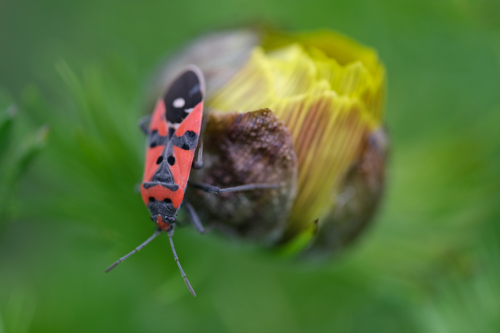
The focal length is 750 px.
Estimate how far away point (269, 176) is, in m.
0.051
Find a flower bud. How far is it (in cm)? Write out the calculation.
Pixel: (291, 136)
Endpoints: (263, 34), (325, 253)
Size in pixels = √((325 - 263)² + (253 - 34)²) = 228 px
Real size ≈ 1.6 cm
Depth = focal length · real size / size in pixels = 750 · 1.6 / 228 = 5.3 cm
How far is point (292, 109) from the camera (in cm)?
5.0
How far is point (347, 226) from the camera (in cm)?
5.5
